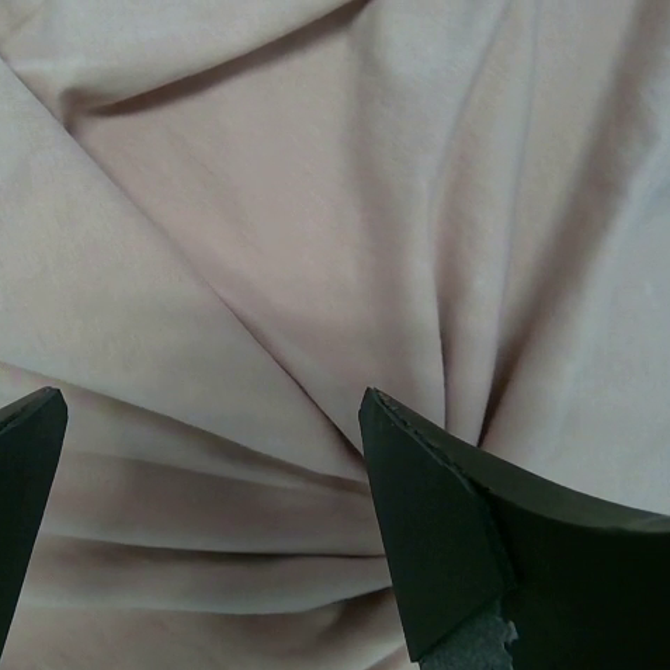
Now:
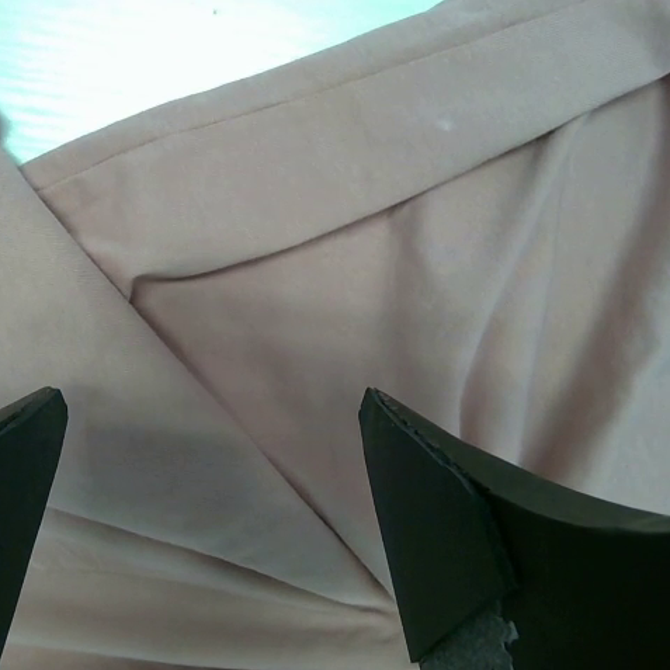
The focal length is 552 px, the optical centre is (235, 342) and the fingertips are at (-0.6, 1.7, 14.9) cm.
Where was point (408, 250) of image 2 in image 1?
[367, 61]
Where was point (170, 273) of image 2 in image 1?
[103, 88]
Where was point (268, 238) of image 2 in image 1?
[208, 44]
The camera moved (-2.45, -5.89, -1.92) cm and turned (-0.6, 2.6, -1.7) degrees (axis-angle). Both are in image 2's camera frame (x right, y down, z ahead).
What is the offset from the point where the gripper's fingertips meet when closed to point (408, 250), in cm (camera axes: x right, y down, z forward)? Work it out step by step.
Same point in image 1: (367, 61)
Lens distortion: small
Without the rotation = (367, 61) rotated by (0.6, -2.6, 1.7) degrees = (350, 60)
Parallax in y = 60 - 250 = -190 px
Pixels from centre = 60 - 342 = -282 px
Depth = (focal length × move down - pixels from centre × move ahead) / parallax = (552 × (-5.89) - (-282) × (-1.92)) / (-190) = (-3251.28 - 541.44) / (-190) = -3792.72 / (-190) = 20.0 cm
Right of the camera = (x - centre x) × depth / focal length = (408 - 235) × 20.0 / 552 = 6.3 cm
Down from the camera = (y - centre y) × depth / focal length = (250 - 342) × 20.0 / 552 = -3.3 cm
Offset = (right, down, depth) - fingertips = (6.3, -3.3, 20.0) - (-0.6, 1.7, 14.9) = (6.9, -5.0, 5.1) cm
Is that point where the fingertips would close? no
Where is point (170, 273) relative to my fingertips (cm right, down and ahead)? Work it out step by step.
Same point in image 1: (103, 88)
Lens distortion: small
Without the rotation = (103, 88) rotated by (0.6, -2.6, 1.7) degrees = (83, 74)
Parallax in y = 74 - 273 = -199 px
Pixels from centre = 74 - 342 = -268 px
Depth = (focal length × move down - pixels from centre × move ahead) / parallax = (552 × (-5.89) - (-268) × (-1.92)) / (-199) = (-3251.28 - 514.56) / (-199) = -3765.84 / (-199) = 18.9 cm
Right of the camera = (x - centre x) × depth / focal length = (170 - 235) × 18.9 / 552 = -2.2 cm
Down from the camera = (y - centre y) × depth / focal length = (273 - 342) × 18.9 / 552 = -2.4 cm
Offset = (right, down, depth) - fingertips = (-2.2, -2.4, 18.9) - (-0.6, 1.7, 14.9) = (-1.6, -4.1, 4.0) cm
Is that point where the fingertips would close? no
